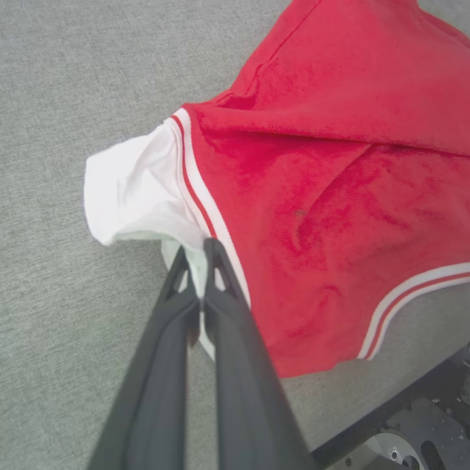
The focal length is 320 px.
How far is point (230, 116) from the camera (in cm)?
20.4
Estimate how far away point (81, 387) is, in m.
0.164
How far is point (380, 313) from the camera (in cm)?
21.1
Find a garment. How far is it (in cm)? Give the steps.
Pixel: (356, 195)
Edges: (248, 60), (428, 292)
Apparent size = sqrt((428 - 248)^2 + (292 - 60)^2) = 294 px
Physical size ≈ 21.3 cm
Distance = focal length * physical size / apparent size = 320 * 21.3 / 294 = 23.2 cm
